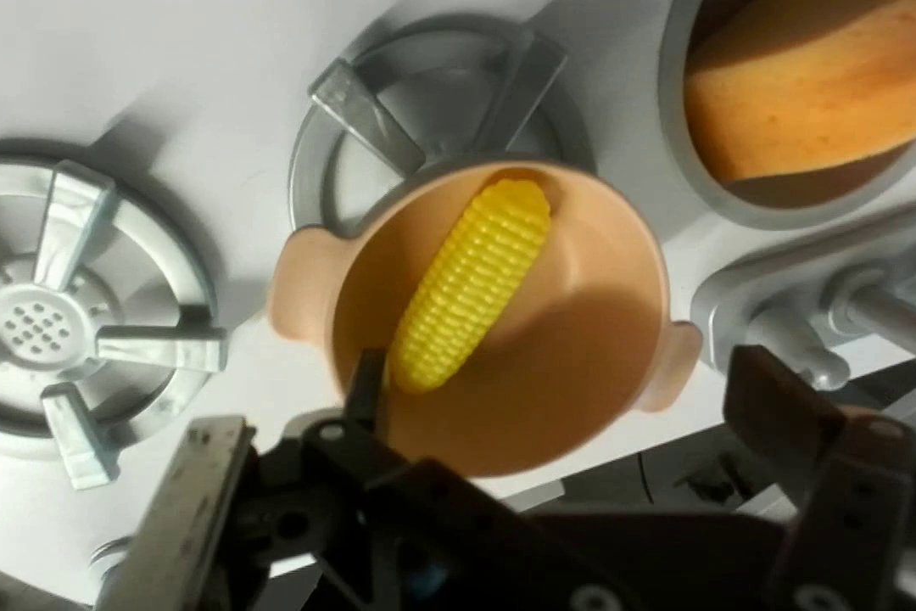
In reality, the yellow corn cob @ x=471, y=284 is 31 millimetres wide.
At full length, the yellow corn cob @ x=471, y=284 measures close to 91 millimetres.
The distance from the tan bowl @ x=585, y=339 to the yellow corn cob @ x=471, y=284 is 59 millimetres.
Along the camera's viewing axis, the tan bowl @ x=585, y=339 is 245 millimetres out.
